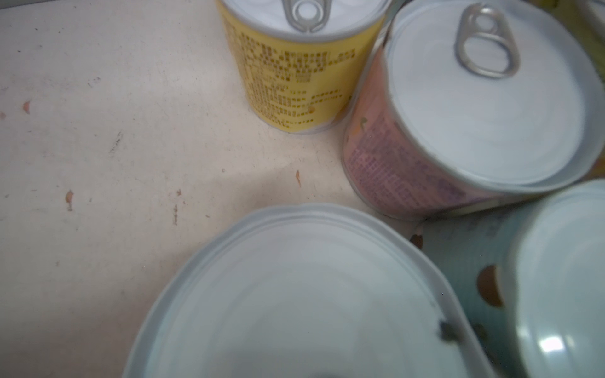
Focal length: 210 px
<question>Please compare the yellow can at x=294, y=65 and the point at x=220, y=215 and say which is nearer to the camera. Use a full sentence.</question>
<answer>Measured from the camera, the closer of the yellow can at x=294, y=65 and the point at x=220, y=215 is the yellow can at x=294, y=65.</answer>
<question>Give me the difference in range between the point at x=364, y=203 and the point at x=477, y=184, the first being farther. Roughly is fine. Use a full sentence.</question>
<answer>Along the optical axis, the point at x=364, y=203 is offset behind the point at x=477, y=184 by 6 centimetres.</answer>
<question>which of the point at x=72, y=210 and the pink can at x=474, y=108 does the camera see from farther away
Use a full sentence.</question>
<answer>Between the point at x=72, y=210 and the pink can at x=474, y=108, the greater distance from the camera belongs to the point at x=72, y=210.</answer>
